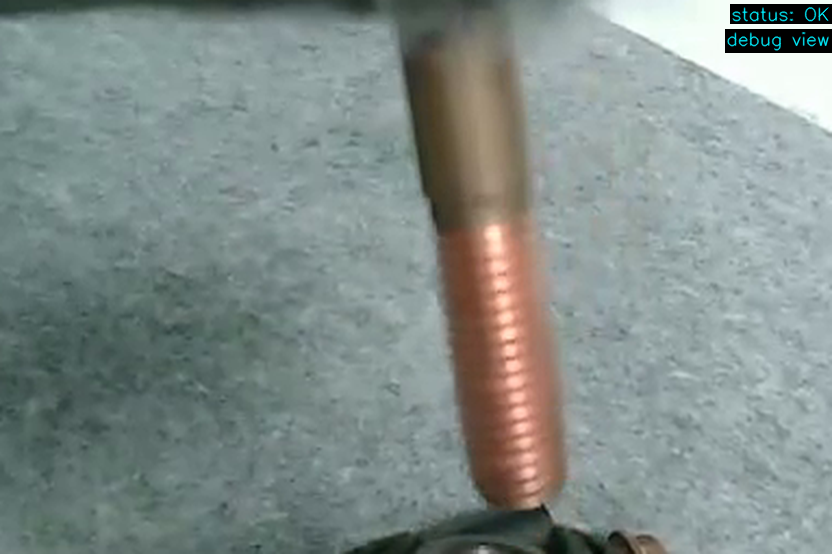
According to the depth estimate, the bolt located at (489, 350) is 9.4cm from the camera.
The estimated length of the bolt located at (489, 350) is 4.8cm.
